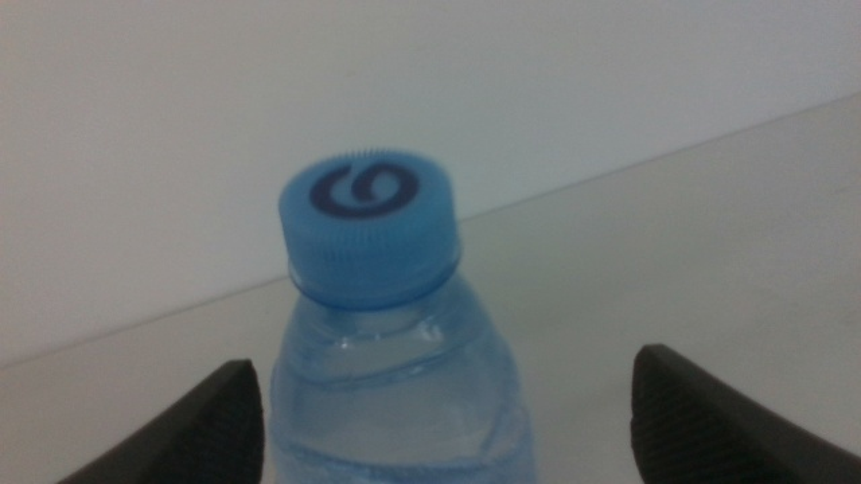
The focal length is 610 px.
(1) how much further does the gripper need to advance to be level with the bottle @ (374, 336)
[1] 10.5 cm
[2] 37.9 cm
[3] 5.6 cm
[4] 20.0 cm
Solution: 4
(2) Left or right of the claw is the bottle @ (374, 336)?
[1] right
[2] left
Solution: 2
